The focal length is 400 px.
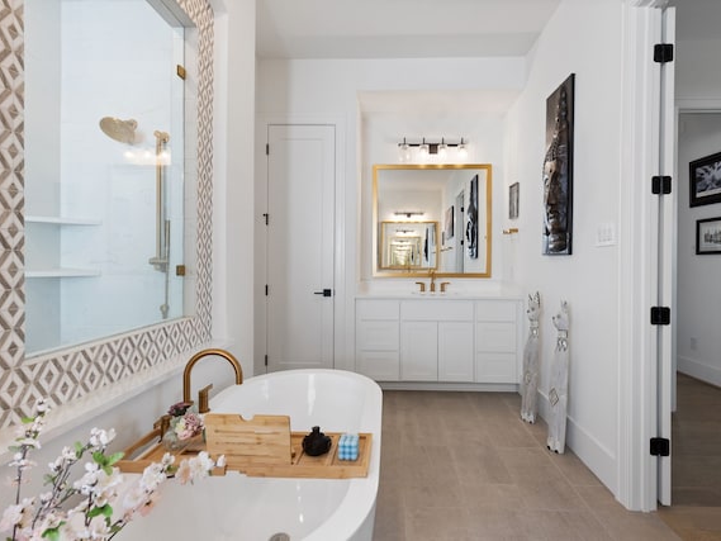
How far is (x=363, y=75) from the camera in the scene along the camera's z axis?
354cm

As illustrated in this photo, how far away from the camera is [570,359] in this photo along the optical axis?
2.51 meters

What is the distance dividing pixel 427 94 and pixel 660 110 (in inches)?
82.2

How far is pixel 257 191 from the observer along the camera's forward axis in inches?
142

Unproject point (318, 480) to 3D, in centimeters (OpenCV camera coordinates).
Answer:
(-11, 58, 111)

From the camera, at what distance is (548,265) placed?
9.50ft

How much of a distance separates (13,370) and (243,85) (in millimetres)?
1773

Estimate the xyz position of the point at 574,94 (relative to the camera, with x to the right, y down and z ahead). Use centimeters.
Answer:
(133, -110, 247)

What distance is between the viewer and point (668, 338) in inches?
72.2

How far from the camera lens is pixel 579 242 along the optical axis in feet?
7.82

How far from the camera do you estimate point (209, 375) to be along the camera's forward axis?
1.81 meters

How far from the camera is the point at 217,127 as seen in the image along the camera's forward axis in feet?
6.51

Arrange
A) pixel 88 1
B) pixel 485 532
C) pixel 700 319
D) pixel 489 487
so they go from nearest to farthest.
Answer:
pixel 88 1
pixel 485 532
pixel 489 487
pixel 700 319

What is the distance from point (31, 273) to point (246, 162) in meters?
1.35

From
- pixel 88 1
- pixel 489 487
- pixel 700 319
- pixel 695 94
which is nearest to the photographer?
pixel 88 1

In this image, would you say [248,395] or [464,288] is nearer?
[248,395]

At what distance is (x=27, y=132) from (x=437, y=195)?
349 centimetres

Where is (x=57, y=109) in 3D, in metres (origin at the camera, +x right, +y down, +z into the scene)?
(-0.86, -0.46, 1.19)

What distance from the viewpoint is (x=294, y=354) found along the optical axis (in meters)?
3.62

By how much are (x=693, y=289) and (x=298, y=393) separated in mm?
4236

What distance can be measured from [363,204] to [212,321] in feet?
7.91

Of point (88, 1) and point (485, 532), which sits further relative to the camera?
point (485, 532)
